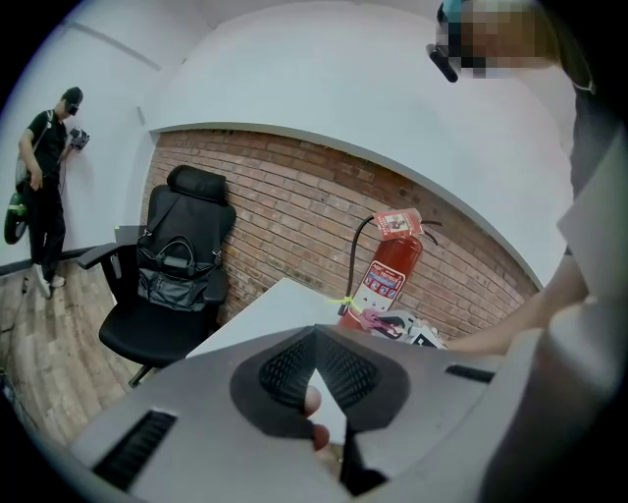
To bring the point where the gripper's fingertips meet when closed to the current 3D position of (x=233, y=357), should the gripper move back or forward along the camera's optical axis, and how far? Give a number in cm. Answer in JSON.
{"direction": "back", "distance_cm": 4.9}

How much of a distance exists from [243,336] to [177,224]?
742 millimetres

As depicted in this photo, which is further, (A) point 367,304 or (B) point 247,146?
(B) point 247,146

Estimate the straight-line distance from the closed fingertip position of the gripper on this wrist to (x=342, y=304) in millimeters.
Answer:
417

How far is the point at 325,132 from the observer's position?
514 mm

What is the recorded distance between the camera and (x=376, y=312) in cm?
37.2

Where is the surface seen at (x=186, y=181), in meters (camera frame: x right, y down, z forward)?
(-0.715, -0.408, 0.641)

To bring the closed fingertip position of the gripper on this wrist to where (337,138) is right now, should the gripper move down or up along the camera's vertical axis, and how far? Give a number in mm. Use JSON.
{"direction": "up", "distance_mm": 522}

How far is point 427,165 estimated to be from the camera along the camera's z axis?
17.91 inches

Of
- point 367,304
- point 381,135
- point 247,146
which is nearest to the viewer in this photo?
point 367,304

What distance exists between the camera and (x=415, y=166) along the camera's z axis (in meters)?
0.47

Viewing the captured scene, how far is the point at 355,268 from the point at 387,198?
1.226 ft

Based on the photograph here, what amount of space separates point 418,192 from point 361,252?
0.42 m

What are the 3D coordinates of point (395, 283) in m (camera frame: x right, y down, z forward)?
(0.238, 0.087, 0.389)

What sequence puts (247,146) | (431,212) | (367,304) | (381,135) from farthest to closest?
(247,146) → (431,212) → (381,135) → (367,304)

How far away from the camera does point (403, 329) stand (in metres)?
0.30

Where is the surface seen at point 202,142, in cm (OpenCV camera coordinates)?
(-81.6, -81.6, 79.2)

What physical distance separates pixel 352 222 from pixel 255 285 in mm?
655

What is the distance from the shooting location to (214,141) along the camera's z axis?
0.77m

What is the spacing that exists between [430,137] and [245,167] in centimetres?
94.2

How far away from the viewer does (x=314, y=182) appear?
0.70 m

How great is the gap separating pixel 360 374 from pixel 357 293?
422 mm

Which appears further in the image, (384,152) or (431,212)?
(431,212)

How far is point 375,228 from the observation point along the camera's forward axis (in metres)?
0.67

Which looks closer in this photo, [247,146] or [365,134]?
[365,134]

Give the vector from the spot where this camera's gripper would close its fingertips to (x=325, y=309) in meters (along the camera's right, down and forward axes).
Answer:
(0.047, 0.204, 0.533)

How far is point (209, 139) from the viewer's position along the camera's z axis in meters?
0.78
